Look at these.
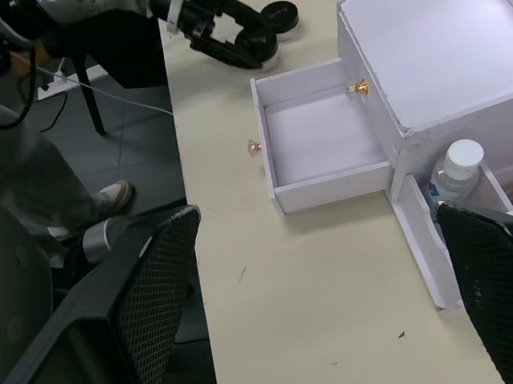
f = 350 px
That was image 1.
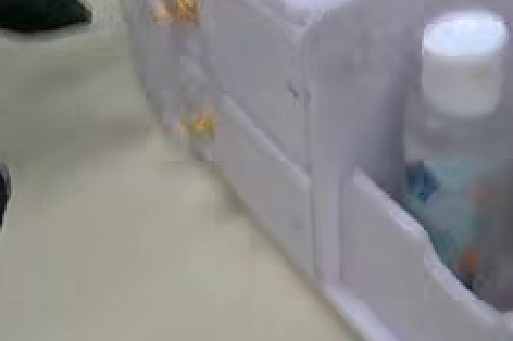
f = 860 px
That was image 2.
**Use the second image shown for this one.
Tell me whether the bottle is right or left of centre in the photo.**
Right

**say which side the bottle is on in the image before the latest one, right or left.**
Right

